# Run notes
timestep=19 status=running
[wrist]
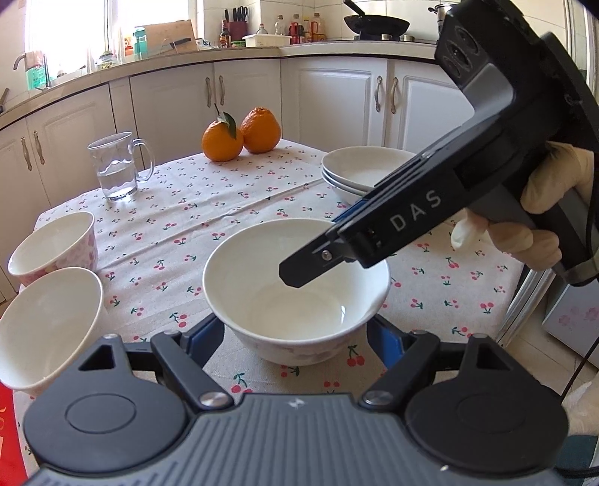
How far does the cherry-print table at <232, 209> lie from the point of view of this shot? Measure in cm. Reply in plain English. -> Its depth is about 33.5 cm.
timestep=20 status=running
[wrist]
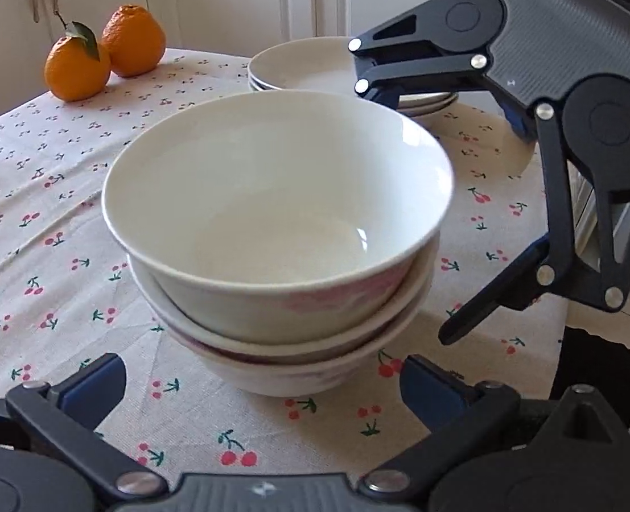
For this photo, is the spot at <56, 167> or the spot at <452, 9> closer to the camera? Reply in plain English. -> It looks like the spot at <452, 9> is nearer.
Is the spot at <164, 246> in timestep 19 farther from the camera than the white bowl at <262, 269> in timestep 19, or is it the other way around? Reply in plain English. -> The more distant is the spot at <164, 246> in timestep 19.
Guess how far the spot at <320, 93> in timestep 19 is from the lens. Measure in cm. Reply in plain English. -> Depth: 111.5 cm.
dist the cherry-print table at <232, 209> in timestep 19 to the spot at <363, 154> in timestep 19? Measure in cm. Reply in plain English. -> About 22.2 cm, straight-line.
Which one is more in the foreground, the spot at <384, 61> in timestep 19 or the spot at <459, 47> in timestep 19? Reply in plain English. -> The spot at <459, 47> in timestep 19, by the look of it.
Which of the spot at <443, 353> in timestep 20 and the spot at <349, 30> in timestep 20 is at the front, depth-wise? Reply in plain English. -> The spot at <443, 353> in timestep 20 is closer.
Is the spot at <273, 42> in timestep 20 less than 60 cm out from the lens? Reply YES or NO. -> NO
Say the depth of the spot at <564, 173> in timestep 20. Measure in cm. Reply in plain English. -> 13.4 cm, roughly.
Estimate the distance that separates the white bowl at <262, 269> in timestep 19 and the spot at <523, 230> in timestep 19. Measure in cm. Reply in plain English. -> Around 15.8 cm.
